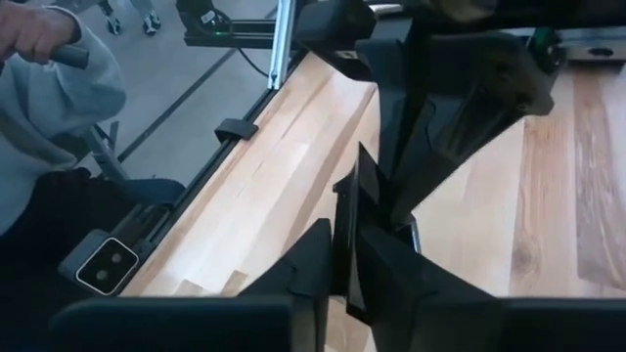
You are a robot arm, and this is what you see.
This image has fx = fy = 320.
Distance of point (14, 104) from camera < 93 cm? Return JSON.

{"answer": true}

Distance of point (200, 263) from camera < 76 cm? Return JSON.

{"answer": true}

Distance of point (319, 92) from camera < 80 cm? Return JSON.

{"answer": true}

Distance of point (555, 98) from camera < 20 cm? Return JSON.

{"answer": false}

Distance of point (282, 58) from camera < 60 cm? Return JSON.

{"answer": true}

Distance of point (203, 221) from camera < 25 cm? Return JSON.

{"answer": false}

